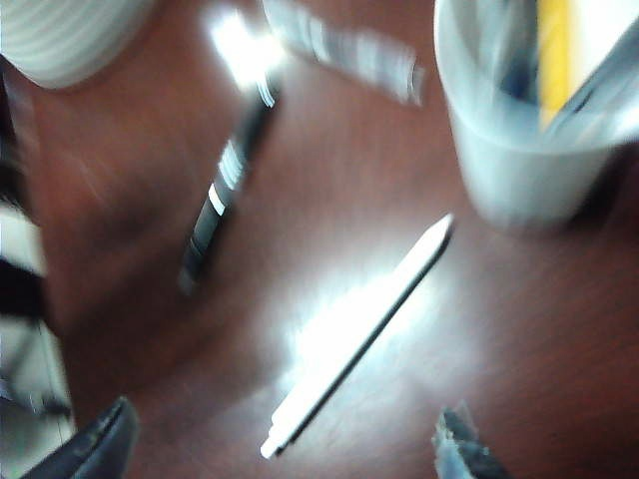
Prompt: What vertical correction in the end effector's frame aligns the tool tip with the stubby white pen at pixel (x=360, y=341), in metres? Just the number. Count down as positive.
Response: 0.079

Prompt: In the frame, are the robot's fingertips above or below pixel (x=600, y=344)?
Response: below

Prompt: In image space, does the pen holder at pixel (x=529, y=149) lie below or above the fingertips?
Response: above

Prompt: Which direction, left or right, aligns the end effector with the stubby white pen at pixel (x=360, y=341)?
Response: right

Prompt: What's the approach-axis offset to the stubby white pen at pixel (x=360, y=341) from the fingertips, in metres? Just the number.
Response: 0.103

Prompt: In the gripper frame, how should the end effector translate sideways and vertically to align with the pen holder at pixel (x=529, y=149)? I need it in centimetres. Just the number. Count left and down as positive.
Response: [-7.3, -2.9]

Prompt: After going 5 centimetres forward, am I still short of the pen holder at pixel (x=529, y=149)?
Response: yep

